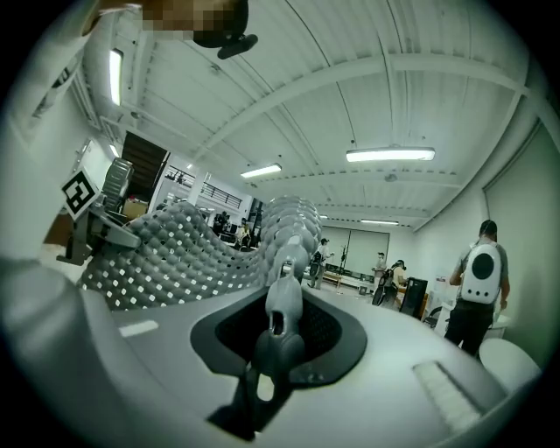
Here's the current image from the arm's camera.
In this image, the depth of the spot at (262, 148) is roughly 2.413 meters.
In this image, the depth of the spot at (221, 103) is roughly 1.490 meters.
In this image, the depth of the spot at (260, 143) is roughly 2.275 meters.
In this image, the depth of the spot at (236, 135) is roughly 2.151 meters.
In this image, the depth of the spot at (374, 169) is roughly 2.099 meters.
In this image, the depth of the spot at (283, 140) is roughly 2.082 meters.
